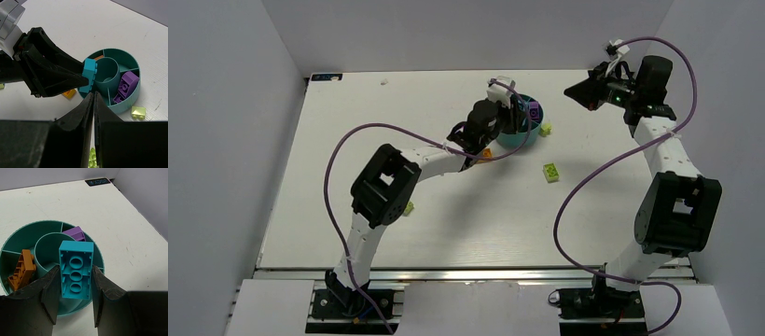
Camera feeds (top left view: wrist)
Input: Sideways, where's the lime green brick at (138, 112) compared to the fingertips? In millimeters, please. A rough figure will do.
Output: 95 to the right
Input: How far forward along the gripper's axis does the round teal plastic divided bowl at (130, 104) sit relative to the gripper's fingertips? In millimeters, please. A rough figure will do. Leave out the unit.
Output: 93
Input: Does the round teal plastic divided bowl at (130, 104) appear on the right-hand side relative to the gripper?
Output: Yes
